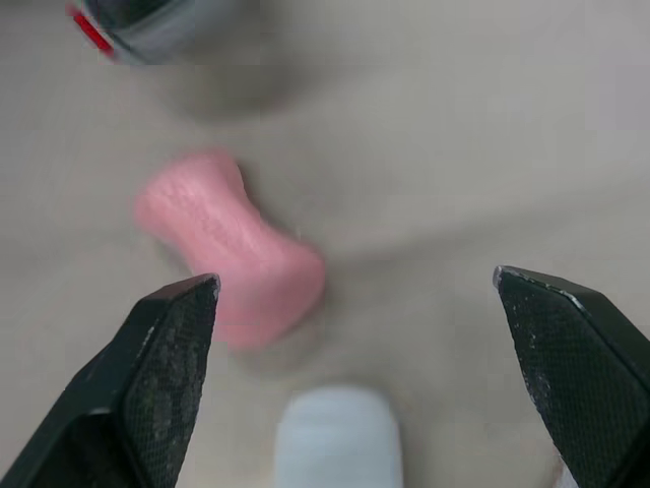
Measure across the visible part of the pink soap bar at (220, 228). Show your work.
Physical span ≈ 8.4 cm
Edge pixels: (175, 164), (290, 328)
Span in pixels = √((290 − 175)² + (328 − 164)²) = 200 px
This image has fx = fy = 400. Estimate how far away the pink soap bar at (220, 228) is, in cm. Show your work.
Distance = focal length × physical span / span in pixels = 400 × 8.4 / 200 = 16.8 cm
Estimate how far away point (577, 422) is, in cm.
6.9
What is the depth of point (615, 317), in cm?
6.7
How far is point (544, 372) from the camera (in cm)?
7.9
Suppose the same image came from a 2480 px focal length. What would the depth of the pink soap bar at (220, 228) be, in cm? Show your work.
Distance = focal length × physical span / span in pixels = 2480 × 8.4 / 200 = 104.2 cm
